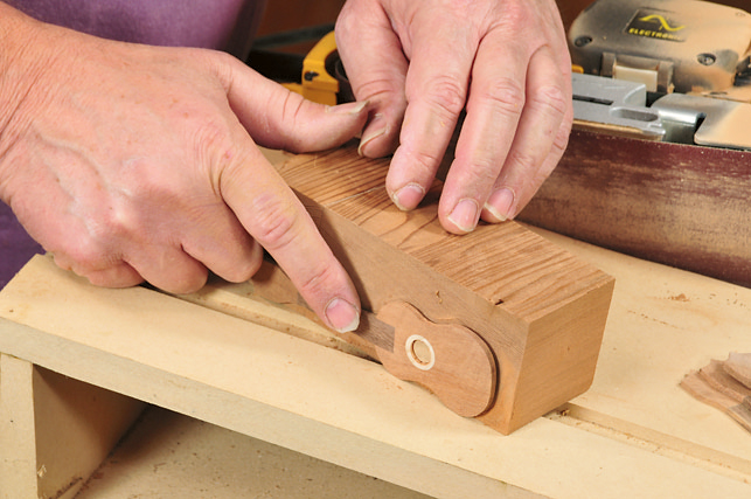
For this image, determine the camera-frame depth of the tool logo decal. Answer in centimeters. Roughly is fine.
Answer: approximately 62 cm
